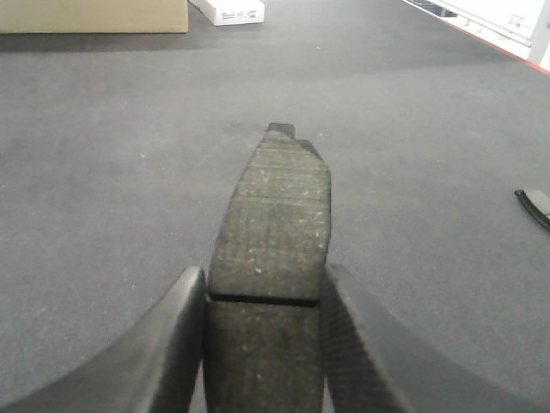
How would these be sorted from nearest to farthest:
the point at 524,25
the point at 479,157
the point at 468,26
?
the point at 479,157
the point at 524,25
the point at 468,26

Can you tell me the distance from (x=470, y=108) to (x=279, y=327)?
79.6cm

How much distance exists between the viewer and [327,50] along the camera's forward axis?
3.326 feet

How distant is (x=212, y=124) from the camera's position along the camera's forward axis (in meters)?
0.691

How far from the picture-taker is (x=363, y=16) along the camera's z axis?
1.269 m

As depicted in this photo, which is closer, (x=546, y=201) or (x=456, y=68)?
(x=546, y=201)

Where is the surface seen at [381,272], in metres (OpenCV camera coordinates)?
(0.124, 0.089, 0.450)

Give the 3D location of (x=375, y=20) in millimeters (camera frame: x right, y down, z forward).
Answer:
(328, -493, 1249)

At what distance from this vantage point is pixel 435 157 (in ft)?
2.112

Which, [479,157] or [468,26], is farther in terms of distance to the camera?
[468,26]

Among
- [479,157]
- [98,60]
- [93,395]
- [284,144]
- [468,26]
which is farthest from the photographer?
[468,26]

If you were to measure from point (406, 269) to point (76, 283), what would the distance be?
0.338 meters

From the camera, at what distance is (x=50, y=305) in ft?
1.300

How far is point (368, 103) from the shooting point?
30.86 inches

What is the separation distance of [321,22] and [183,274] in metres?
1.200

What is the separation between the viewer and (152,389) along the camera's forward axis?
0.068m

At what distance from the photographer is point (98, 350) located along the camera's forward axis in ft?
1.190

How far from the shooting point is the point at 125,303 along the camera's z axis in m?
0.403

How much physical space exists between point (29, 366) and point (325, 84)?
685 mm

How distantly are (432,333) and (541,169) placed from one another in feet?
1.260

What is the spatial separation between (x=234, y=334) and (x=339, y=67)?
2.901 ft

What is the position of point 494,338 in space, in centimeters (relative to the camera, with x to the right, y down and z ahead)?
(21.4, 13.9, 39.6)

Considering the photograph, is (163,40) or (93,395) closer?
(93,395)
